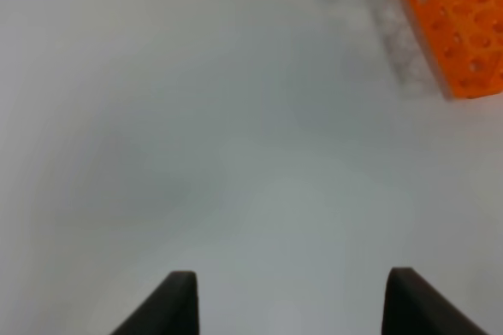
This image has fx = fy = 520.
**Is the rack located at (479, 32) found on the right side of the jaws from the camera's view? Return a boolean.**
true

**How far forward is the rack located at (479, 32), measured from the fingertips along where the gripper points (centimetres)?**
30.5 centimetres

